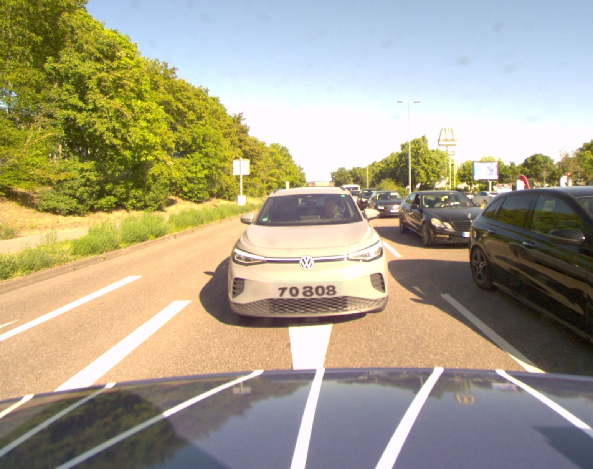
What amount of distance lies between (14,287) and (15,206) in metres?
9.85

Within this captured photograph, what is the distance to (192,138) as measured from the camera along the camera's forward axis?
28871 millimetres

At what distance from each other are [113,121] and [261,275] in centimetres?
1430

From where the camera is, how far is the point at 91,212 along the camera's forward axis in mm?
17684

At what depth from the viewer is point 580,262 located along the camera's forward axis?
2923 mm

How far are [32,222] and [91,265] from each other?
716 centimetres

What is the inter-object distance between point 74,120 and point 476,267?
15124mm

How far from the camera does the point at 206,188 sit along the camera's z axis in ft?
101

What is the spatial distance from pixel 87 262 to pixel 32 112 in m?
13.4

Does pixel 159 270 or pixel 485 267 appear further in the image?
pixel 159 270

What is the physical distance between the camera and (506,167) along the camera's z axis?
60.4 m

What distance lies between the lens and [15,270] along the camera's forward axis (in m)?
6.96

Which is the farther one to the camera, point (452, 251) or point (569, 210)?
point (452, 251)

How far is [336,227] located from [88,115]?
14.1 meters

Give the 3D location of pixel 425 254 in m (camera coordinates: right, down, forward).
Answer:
(3.28, 0.49, 8.68)

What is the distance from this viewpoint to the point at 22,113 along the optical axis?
17.6 m

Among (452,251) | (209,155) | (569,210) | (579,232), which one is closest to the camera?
(569,210)

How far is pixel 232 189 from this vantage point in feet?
130

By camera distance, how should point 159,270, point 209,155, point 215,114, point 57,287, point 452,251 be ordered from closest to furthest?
point 57,287, point 159,270, point 452,251, point 209,155, point 215,114

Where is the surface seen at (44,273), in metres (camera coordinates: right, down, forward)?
(-4.98, 0.73, 7.50)

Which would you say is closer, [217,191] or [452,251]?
[452,251]

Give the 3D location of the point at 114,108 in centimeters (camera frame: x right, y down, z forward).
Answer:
(-751, -527, 1463)

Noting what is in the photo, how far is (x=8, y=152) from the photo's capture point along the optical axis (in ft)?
49.1
